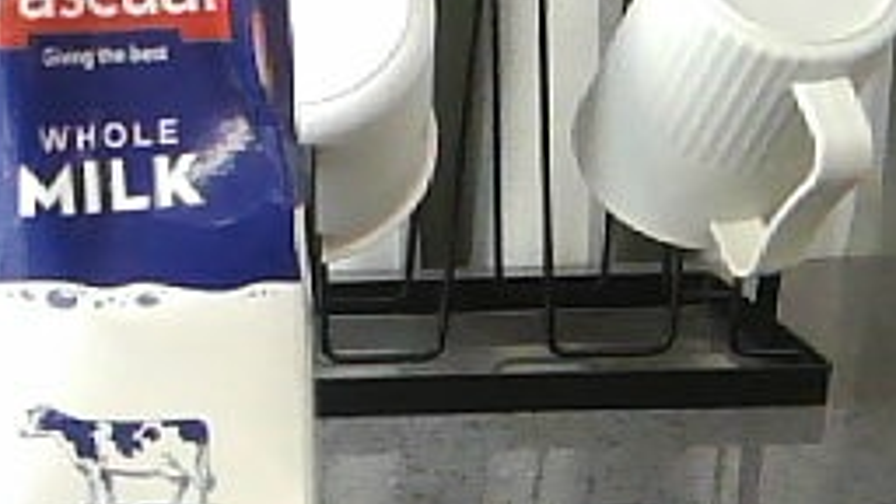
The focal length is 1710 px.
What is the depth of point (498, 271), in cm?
68.7
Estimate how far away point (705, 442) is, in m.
0.553
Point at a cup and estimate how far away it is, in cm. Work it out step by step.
Position in the image: (722, 131)
Endpoints: (628, 9), (866, 119)
Size in the image = sqrt((866 - 628)^2 + (119 - 9)^2) = 262 px
Actual size: about 8.3 cm
Distance = focal length * actual size / size in the image = 1710 * 8.3 / 262 = 54.2 cm
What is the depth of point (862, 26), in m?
0.509
